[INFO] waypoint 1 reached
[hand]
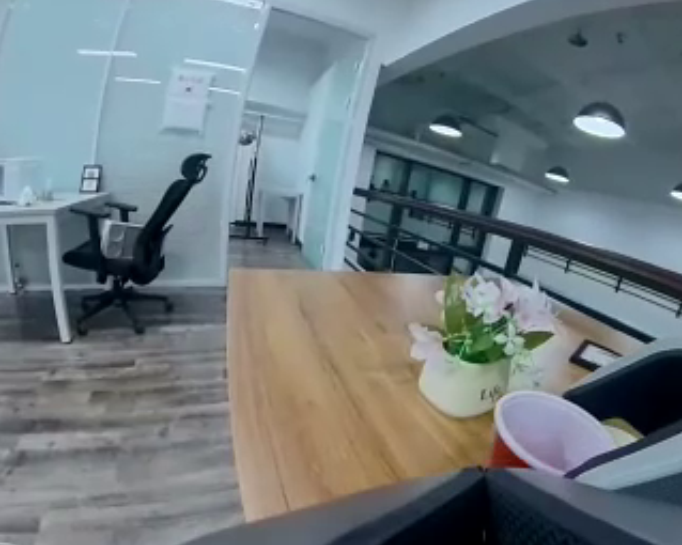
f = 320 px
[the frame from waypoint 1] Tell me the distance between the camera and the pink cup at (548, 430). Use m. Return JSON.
{"estimate_m": 0.15}
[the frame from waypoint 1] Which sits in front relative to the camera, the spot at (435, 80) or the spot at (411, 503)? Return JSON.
{"estimate": "spot at (411, 503)"}
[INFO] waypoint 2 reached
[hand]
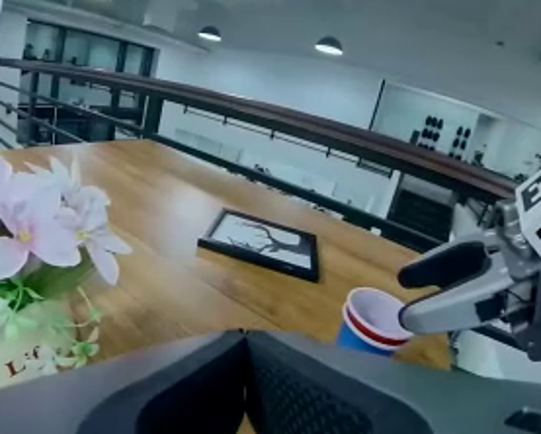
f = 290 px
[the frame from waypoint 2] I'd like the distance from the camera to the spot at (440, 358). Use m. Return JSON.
{"estimate_m": 0.38}
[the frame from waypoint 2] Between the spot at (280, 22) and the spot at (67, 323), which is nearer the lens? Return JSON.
{"estimate": "spot at (67, 323)"}
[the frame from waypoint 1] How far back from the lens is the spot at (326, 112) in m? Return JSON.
{"estimate_m": 3.86}
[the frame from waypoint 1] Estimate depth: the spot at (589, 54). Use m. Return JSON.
{"estimate_m": 2.67}
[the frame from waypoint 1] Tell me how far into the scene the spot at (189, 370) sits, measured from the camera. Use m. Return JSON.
{"estimate_m": 1.82}
